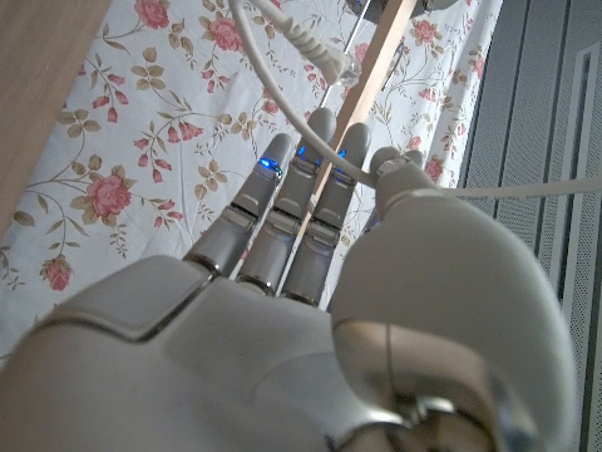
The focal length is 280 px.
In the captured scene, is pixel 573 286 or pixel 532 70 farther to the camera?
pixel 532 70

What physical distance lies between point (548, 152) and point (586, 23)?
2.048 feet

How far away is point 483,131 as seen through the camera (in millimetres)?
1611

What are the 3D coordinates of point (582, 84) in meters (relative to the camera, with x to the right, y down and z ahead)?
(1.274, -0.589, 1.277)

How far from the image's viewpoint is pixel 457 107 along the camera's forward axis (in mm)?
773

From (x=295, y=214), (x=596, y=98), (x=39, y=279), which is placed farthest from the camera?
(x=596, y=98)

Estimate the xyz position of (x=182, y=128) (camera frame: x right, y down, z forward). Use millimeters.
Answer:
(-202, -152, 476)

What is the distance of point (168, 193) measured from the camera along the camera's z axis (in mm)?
464

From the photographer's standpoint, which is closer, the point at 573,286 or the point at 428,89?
the point at 428,89

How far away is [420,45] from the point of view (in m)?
0.723

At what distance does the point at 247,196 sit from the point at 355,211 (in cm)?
52.7

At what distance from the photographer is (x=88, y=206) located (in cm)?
41.5

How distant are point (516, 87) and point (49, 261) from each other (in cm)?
206.1

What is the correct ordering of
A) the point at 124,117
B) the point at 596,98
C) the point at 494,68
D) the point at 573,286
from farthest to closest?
the point at 494,68
the point at 596,98
the point at 573,286
the point at 124,117

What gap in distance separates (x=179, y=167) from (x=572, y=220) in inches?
58.04

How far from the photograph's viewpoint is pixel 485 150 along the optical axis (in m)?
1.558

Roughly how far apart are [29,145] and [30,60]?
9.7cm

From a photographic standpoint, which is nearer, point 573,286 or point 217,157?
point 217,157

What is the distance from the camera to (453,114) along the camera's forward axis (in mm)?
768

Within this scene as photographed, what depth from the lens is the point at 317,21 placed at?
1.968ft

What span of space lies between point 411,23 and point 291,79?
38.8 cm

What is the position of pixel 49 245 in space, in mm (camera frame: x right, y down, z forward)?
(-358, 26, 394)

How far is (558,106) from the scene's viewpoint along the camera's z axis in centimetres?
133.2
